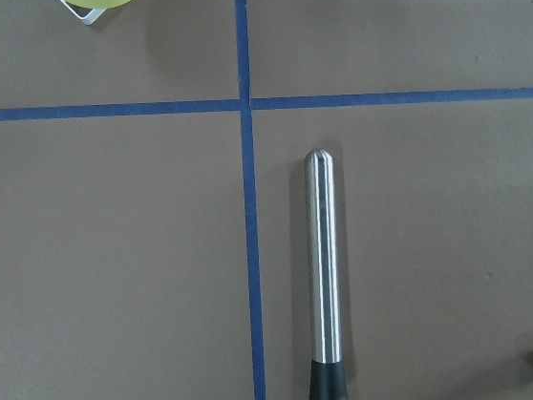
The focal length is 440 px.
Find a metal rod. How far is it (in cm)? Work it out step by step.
Pixel: (319, 161)
Endpoints: (319, 150), (327, 362)
Size in pixels = √((327 − 319)² + (362 − 150)²) = 212 px
Real size ≈ 17.3 cm
Distance from the camera = focal length × real size ÷ size in pixels = 440 × 17.3 ÷ 212 = 35.9 cm
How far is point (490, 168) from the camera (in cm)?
38.8
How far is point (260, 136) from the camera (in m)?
0.377
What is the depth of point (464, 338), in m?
0.386
